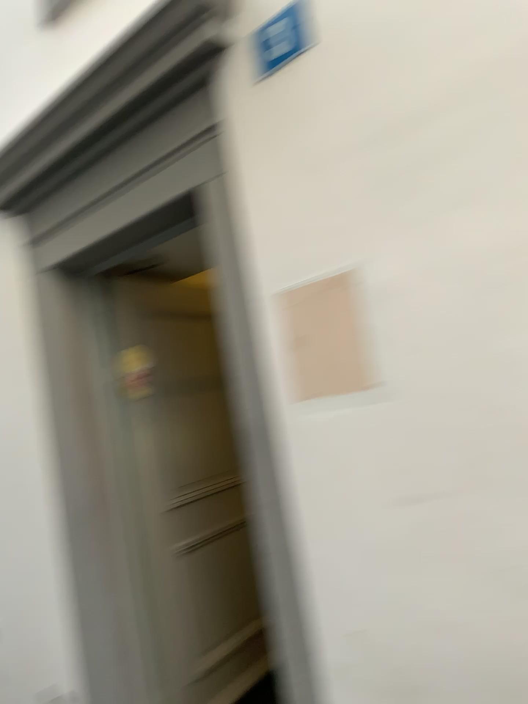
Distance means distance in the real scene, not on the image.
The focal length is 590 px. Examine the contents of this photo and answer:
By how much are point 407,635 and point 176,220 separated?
1.59 m

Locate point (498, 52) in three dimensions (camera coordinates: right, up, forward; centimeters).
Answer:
(53, 65, 131)

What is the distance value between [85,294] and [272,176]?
4.83ft

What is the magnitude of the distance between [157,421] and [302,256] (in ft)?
5.55

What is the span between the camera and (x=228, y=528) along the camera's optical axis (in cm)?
346

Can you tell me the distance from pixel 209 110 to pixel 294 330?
0.81 meters

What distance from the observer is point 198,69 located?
1927mm

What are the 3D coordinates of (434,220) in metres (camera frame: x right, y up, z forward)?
(0.42, 0.30, 1.43)

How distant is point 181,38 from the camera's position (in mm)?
1896

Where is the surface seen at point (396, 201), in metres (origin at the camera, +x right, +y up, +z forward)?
(0.34, 0.37, 1.50)

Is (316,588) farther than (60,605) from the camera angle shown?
No

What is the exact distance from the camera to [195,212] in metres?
2.09

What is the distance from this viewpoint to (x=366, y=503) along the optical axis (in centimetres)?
158

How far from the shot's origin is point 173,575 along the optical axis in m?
2.98

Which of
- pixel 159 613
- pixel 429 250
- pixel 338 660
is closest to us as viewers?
pixel 429 250

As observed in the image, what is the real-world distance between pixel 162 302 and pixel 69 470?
3.58ft

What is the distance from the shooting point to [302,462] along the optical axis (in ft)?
5.67

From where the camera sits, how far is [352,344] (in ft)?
5.25

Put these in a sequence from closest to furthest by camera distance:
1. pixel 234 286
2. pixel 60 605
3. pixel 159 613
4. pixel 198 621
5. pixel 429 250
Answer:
pixel 429 250, pixel 234 286, pixel 60 605, pixel 159 613, pixel 198 621

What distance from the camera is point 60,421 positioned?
8.75ft

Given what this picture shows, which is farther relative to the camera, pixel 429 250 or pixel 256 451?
pixel 256 451

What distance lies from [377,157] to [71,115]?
4.30 feet

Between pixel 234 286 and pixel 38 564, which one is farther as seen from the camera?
pixel 38 564
